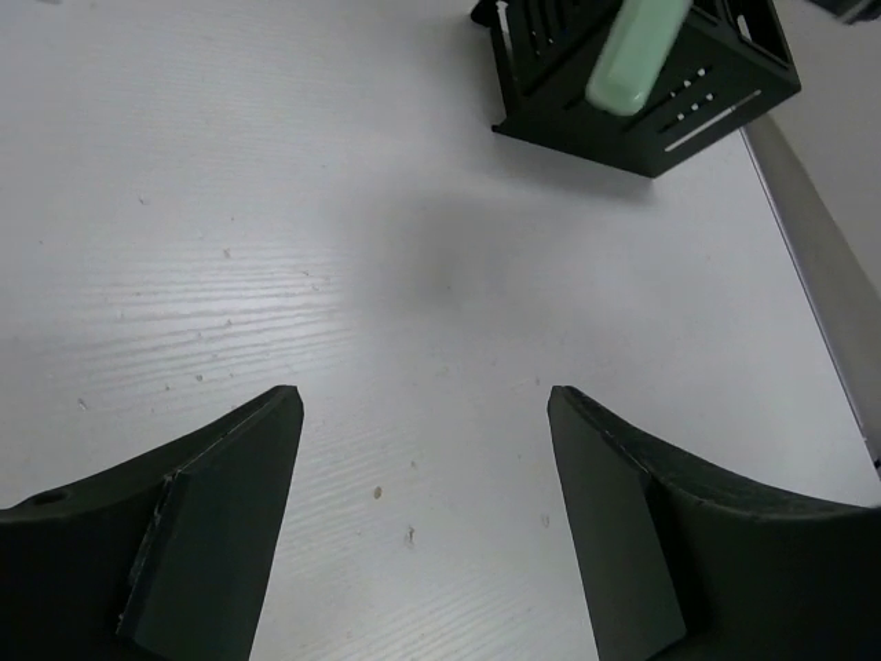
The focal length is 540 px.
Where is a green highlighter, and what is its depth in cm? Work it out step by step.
Location: (647, 26)
Endpoints: (608, 37), (663, 62)
Size in the image = sqrt((663 - 608)**2 + (62 - 37)**2) = 60 px
Physical size ~ 2.3 cm
Depth = focal length * physical size / size in the image = 540 * 2.3 / 60 = 20.7 cm
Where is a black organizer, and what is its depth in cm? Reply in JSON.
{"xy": [730, 69], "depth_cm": 35.4}
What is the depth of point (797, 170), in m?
0.657
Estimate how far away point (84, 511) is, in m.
0.065
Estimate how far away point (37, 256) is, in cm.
21.2
